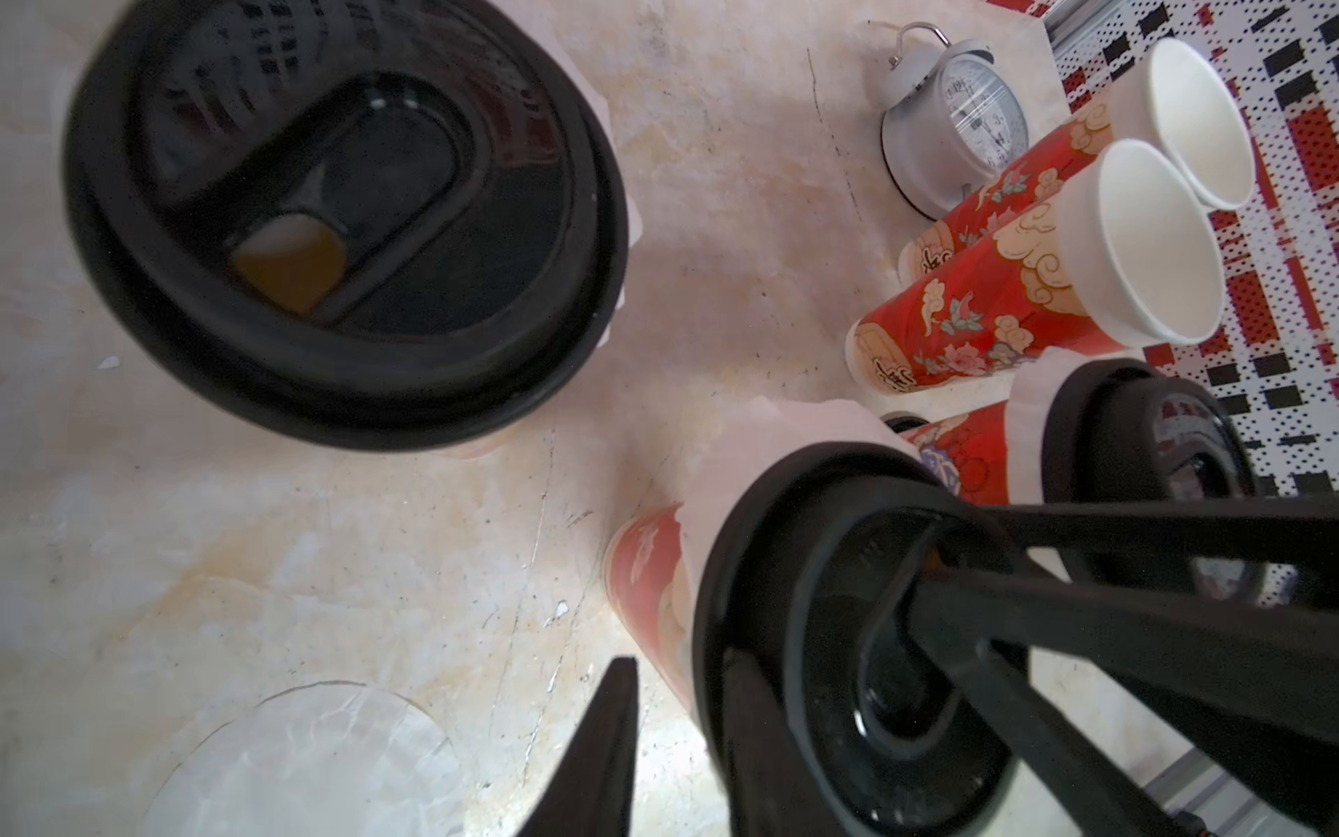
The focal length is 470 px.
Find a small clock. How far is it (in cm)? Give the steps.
Position in the image: (955, 123)
Edge pixels: (882, 144), (1000, 78)
Size in pixels = √((1000 − 882)² + (144 − 78)²) = 135 px
True size ≈ 10.8 cm
Distance = focal length × true size / size in pixels = 470 × 10.8 / 135 = 37.6 cm
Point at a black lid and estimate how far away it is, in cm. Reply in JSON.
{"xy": [397, 123], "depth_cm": 7.9}
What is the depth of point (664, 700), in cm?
25.8
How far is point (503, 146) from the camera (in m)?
0.084
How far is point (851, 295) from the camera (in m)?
0.362
